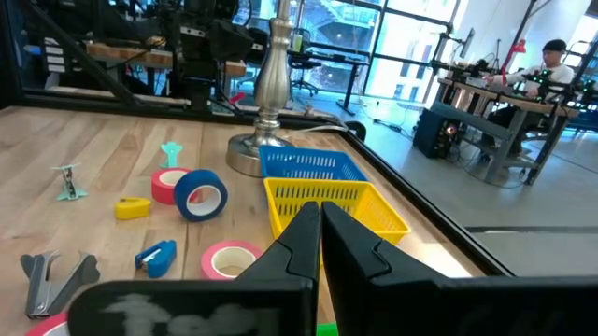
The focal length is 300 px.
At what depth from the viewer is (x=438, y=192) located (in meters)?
2.754

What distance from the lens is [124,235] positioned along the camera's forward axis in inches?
13.10

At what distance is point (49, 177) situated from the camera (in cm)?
40.7

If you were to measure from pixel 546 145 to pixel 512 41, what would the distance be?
1.270m

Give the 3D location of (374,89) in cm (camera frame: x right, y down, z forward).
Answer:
(120.0, -122.7, 475.8)

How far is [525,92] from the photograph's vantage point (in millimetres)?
2930

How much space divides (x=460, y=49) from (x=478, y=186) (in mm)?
2131

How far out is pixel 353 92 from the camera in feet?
15.740

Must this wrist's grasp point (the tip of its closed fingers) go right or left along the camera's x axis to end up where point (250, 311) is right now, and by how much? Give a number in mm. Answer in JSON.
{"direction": "left", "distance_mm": 16}

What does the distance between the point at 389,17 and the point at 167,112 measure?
4.478 m

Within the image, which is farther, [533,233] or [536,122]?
[536,122]

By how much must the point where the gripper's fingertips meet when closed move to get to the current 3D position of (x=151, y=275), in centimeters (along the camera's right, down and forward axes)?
(-14.8, 8.4, 17.6)

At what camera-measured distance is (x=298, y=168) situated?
518mm

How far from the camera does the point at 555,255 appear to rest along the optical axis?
2130 mm

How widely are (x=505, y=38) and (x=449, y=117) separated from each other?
1.245 metres

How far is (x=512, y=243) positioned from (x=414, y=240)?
2.285m

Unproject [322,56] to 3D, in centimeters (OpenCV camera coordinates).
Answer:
(37.2, -163.2, 446.6)

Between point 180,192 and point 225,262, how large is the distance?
103mm

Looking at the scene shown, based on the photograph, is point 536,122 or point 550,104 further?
point 536,122

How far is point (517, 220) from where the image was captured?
2.505 metres

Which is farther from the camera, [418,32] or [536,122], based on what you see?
[418,32]

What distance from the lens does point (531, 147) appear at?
3.388 meters

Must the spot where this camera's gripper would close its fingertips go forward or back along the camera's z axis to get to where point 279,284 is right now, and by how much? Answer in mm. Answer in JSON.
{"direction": "back", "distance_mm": 73}

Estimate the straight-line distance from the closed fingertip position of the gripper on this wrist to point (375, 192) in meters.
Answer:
0.316

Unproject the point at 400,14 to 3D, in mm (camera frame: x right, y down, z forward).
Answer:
(1474, -2194, 4333)

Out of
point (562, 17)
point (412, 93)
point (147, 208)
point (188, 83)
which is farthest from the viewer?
point (412, 93)

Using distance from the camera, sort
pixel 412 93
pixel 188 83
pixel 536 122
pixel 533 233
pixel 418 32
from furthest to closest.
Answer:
pixel 412 93, pixel 418 32, pixel 536 122, pixel 533 233, pixel 188 83
